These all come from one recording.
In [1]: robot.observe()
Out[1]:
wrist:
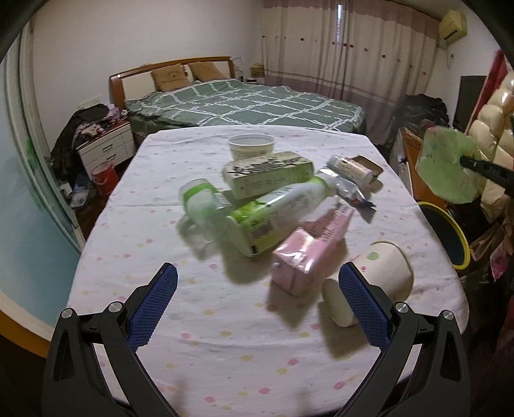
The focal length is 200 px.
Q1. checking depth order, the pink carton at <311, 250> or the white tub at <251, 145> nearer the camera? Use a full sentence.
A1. Measured from the camera, the closer of the pink carton at <311, 250> and the white tub at <251, 145> is the pink carton.

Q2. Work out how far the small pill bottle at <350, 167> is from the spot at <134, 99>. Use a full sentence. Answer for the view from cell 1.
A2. The spot at <134, 99> lies at a distance from the small pill bottle at <350, 167> of about 234.0 cm.

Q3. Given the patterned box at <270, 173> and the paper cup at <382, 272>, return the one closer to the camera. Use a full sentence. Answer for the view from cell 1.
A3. Of the paper cup at <382, 272> and the patterned box at <270, 173>, the one nearer the lens is the paper cup.

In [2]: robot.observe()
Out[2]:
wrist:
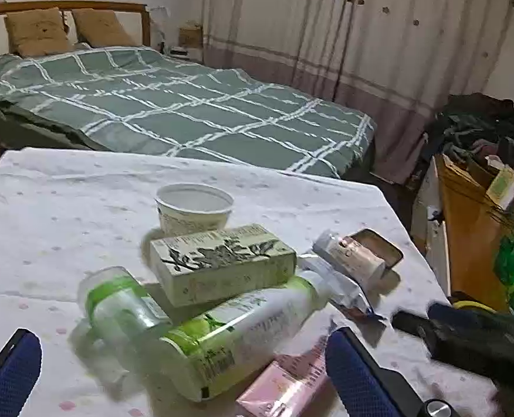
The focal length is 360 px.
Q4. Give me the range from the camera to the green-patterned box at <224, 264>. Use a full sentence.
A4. The camera sees the green-patterned box at <224, 264> at a depth of 29.9 cm.

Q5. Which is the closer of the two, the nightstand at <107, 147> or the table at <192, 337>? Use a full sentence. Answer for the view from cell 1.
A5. Measured from the camera, the closer of the nightstand at <107, 147> and the table at <192, 337> is the table.

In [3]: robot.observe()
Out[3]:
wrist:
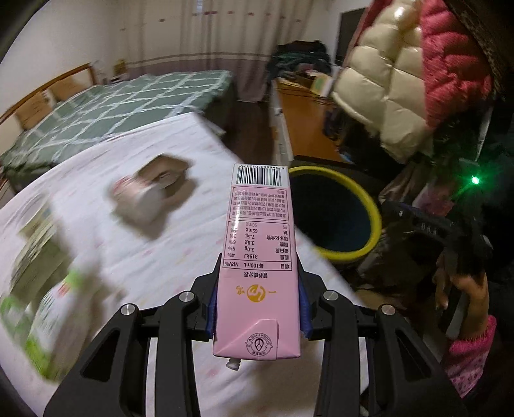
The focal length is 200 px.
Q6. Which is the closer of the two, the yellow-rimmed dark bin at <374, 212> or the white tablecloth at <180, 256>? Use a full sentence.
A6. Looking at the yellow-rimmed dark bin at <374, 212> and the white tablecloth at <180, 256>, what sits nearer the lens is the white tablecloth.

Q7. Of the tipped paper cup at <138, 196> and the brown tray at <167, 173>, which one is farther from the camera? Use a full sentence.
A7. As for the brown tray at <167, 173> and the tipped paper cup at <138, 196>, the farther away is the brown tray.

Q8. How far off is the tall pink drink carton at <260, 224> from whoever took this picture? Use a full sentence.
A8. The estimated depth of the tall pink drink carton at <260, 224> from the camera is 10.1 cm.

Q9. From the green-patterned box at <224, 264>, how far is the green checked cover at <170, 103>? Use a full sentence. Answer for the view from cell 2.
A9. The real-world distance between the green-patterned box at <224, 264> and the green checked cover at <170, 103> is approximately 143.6 cm.

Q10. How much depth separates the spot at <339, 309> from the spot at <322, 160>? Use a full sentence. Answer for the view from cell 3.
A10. The extra depth of the spot at <322, 160> over the spot at <339, 309> is 64.4 cm.

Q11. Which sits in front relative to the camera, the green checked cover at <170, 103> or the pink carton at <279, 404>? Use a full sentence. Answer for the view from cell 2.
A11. Out of the green checked cover at <170, 103> and the pink carton at <279, 404>, closest to the camera is the pink carton.

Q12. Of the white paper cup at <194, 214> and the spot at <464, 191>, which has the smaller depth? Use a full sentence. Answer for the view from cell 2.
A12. Between the white paper cup at <194, 214> and the spot at <464, 191>, the lens is nearest to the white paper cup at <194, 214>.

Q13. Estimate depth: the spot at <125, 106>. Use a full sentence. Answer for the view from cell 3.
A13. The estimated depth of the spot at <125, 106> from the camera is 101.9 cm.

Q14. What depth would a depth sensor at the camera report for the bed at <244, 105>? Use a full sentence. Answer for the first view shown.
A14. The distance from the camera to the bed at <244, 105> is 143.2 cm.

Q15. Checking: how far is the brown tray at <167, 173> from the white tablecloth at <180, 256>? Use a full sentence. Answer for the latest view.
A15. distance from the brown tray at <167, 173> to the white tablecloth at <180, 256> is roughly 12.6 cm

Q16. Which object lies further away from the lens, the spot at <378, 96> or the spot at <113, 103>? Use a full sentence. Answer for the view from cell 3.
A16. Looking at the spot at <378, 96> and the spot at <113, 103>, the one further back is the spot at <113, 103>.

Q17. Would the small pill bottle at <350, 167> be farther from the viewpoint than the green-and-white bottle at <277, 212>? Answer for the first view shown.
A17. Yes

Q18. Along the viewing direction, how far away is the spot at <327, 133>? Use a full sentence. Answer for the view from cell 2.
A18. Along the camera's viewing axis, the spot at <327, 133> is 167.2 cm out.

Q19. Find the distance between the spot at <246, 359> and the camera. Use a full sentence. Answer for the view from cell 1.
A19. The spot at <246, 359> has a depth from the camera of 14.5 cm.

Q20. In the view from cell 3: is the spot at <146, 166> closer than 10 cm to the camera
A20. No

